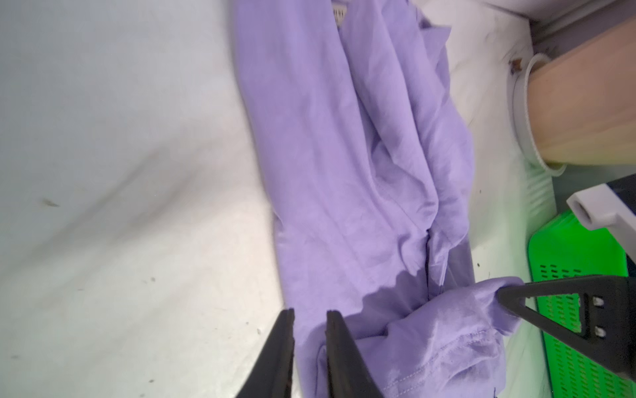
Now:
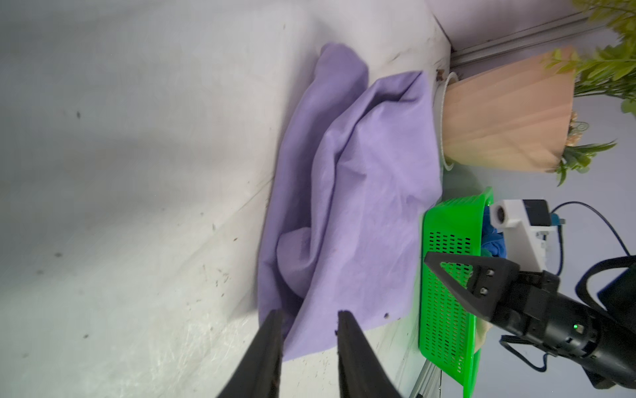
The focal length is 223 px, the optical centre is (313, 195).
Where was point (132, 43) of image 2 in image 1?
[185, 212]
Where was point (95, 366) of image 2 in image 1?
out of view
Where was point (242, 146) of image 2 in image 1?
[277, 252]
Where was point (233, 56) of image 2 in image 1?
[258, 182]
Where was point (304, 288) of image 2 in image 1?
hidden
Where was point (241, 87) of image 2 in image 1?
[269, 204]
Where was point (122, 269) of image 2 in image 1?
[196, 379]
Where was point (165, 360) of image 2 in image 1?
out of view
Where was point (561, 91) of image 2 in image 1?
out of view
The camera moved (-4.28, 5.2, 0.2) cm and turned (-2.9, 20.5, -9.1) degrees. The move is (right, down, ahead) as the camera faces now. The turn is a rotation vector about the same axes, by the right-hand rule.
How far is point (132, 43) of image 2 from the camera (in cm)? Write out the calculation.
Same point in image 1: (185, 212)
Lens distortion: small, but non-square pixels can throw off triangulation
Estimated depth ≈ 10.2 cm
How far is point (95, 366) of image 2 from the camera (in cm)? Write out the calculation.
Same point in image 1: out of view, so can't triangulate
Estimated depth ≈ 10.1 cm
